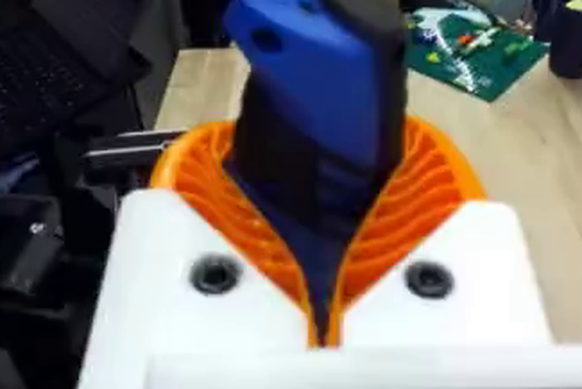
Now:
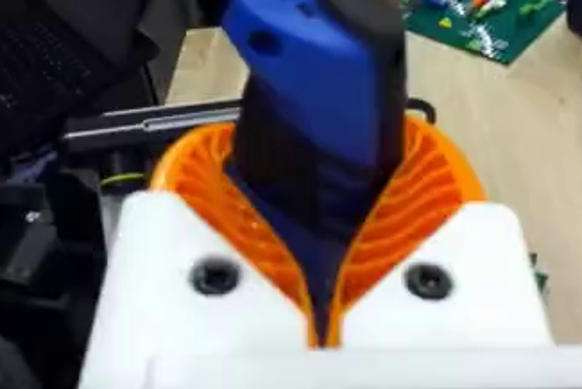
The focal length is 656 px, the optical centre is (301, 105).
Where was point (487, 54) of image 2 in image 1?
[472, 91]
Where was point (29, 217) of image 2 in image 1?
[33, 229]
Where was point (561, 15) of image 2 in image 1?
[543, 56]
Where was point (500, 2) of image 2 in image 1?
[486, 41]
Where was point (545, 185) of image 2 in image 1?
[524, 220]
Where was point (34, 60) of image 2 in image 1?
[26, 70]
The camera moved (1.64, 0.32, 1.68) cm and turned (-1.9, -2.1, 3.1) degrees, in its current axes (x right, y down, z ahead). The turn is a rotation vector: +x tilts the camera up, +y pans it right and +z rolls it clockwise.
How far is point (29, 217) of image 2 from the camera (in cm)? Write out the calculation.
In image 1: (33, 229)
Lens distortion: small
With the camera's turn undone = (33, 229) rotated by (1.9, 2.1, -3.1) degrees = (68, 218)
Shift in x = 68 - 29 = 39 px
Pixels from centre = 68 - 301 = -233 px
Depth = (focal length * move right - pixels from centre * move ahead) / shift = (656 * 1.64 - (-233) * 1.68) / 39 = (1075.84 - (-391.44)) / 39 = 1467.28 / 39 = 37.6 cm
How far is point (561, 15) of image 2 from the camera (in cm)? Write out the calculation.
In image 1: (543, 56)
Lens distortion: small
With the camera's turn undone = (543, 56) rotated by (1.9, 2.1, -3.1) degrees = (568, 19)
Shift in x = 568 - 561 = 7 px, too small to triangulate
Estimated depth ~ 86.1 cm
